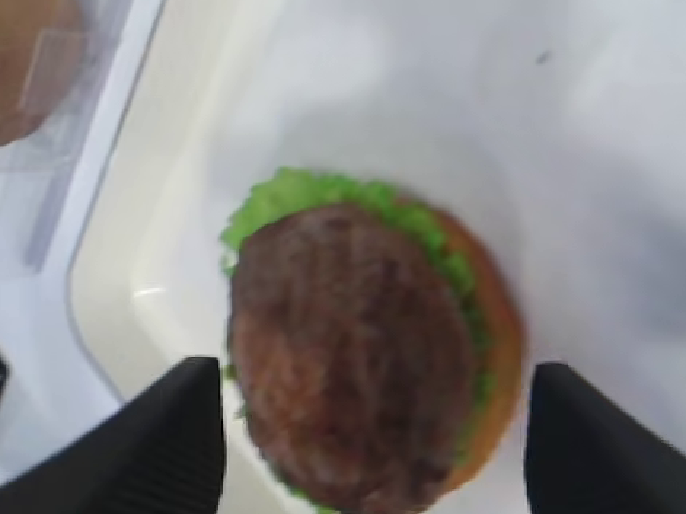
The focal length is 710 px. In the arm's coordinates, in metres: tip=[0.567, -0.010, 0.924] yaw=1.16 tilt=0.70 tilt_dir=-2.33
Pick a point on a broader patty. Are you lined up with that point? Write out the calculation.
Broader patty: at (354, 297)
Going straight down, the gripper lands at: (597, 299)
Offset right in the picture ≈ -0.055 m
Offset up in the picture ≈ -0.001 m
Picture right, in the arm's axes = (cos(yaw), sin(yaw)) = (cos(1.16), sin(1.16)) = (0.399, 0.917)
Picture up, in the arm's axes = (-sin(yaw), cos(yaw)) = (-0.917, 0.399)
Move = offset right × picture right + offset up × picture up = -0.055 × (0.399, 0.917) + (-0.001) × (-0.917, 0.399) = (-0.021, -0.051) m
New position = tip + move = (0.567, -0.010) + (-0.021, -0.051) = (0.546, -0.061) m
Distance to move = √((-0.021)² + (-0.051)²) = 0.055 m
Lined up (within 0.02 m)? 0.055 ≥ 0.02, so no
